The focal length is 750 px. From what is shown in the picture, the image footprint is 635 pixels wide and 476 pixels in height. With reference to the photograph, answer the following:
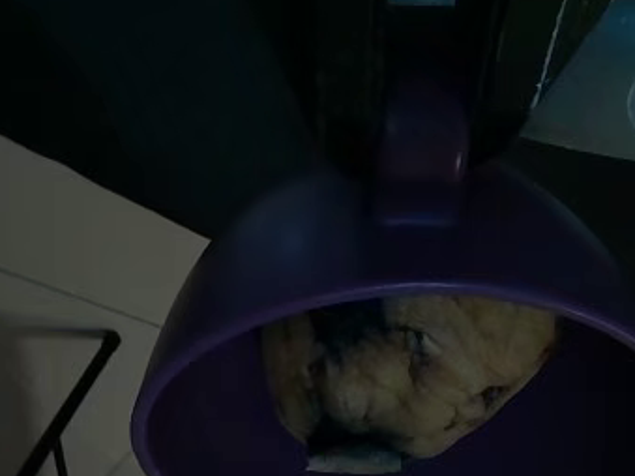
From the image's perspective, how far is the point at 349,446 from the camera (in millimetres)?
139

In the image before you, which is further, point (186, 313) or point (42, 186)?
point (42, 186)

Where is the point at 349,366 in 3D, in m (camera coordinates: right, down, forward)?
(0.005, 0.023, 0.130)

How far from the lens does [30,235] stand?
90.5 cm

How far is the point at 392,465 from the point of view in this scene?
0.138m

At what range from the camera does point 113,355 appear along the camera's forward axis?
106.6cm

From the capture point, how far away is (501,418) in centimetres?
15.7

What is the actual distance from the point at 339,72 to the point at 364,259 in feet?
0.076

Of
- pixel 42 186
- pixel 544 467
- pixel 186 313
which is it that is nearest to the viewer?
pixel 186 313

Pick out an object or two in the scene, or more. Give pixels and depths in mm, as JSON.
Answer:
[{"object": "cup", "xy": [414, 392], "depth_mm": 127}]

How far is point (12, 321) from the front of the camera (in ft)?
3.183

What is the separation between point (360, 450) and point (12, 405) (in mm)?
1043

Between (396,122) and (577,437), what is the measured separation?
3.63 inches

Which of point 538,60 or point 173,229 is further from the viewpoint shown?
point 173,229

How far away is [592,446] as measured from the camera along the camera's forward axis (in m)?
0.139

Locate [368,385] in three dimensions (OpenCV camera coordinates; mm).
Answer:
(9, 26, 130)

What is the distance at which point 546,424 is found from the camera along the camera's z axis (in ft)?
0.490

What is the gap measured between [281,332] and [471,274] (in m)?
0.062
